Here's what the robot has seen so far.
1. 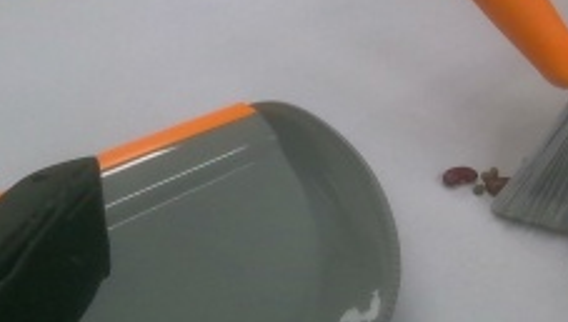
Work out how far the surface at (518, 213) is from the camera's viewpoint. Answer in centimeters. around 22.7 cm
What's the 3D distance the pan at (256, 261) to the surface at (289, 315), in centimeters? around 2.5 cm
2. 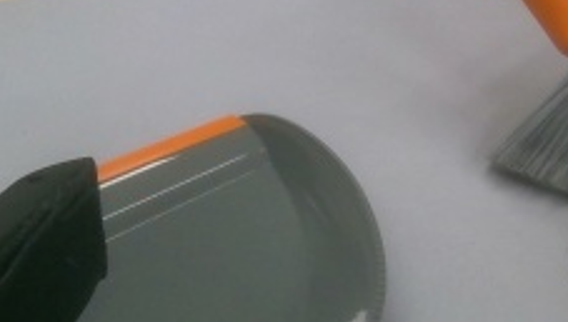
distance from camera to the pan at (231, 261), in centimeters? around 20.7 cm
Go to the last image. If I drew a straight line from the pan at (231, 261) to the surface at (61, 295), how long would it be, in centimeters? around 13.6 cm
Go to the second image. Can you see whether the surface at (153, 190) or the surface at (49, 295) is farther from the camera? the surface at (153, 190)
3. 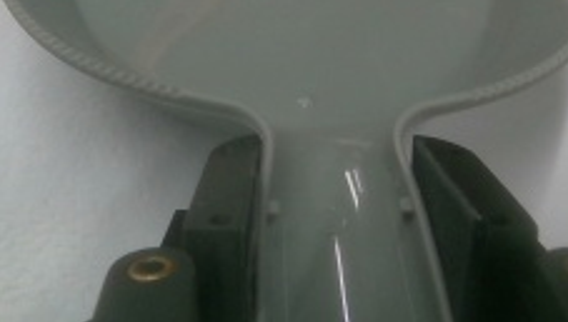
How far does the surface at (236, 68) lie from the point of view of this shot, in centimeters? around 16.6 cm
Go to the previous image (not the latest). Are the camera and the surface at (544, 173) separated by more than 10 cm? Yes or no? yes
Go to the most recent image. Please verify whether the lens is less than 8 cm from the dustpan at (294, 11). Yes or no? no
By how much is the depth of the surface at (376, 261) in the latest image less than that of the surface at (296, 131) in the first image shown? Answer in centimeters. 14.9 cm
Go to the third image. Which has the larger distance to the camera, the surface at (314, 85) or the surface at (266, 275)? the surface at (314, 85)
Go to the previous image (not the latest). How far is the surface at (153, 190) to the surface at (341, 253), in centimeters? around 8.2 cm
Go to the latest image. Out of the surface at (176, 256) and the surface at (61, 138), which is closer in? the surface at (176, 256)
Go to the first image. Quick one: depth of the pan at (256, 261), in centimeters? around 20.3 cm
